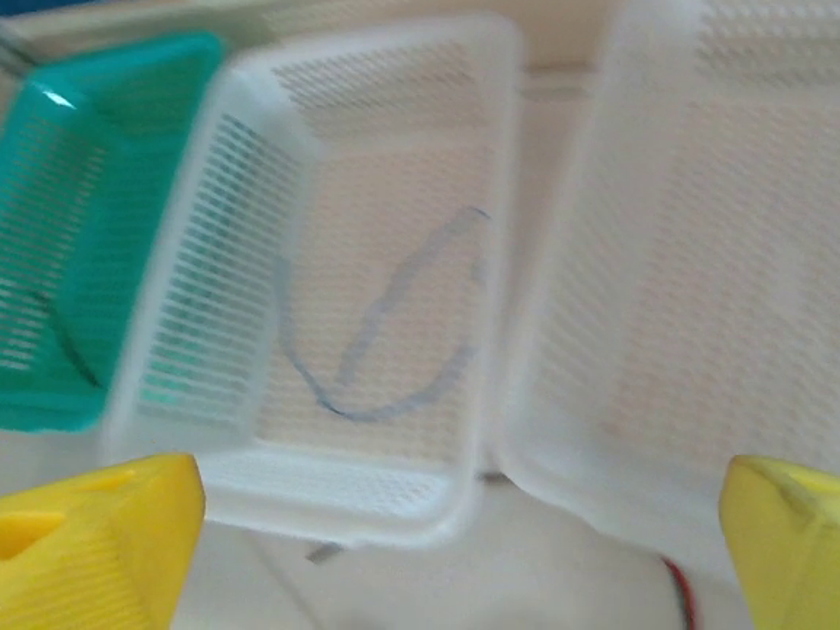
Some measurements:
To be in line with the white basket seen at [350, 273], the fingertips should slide 9 cm to the left.
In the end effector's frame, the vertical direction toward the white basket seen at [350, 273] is down.
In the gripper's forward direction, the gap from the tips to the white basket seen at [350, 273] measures 36 cm.
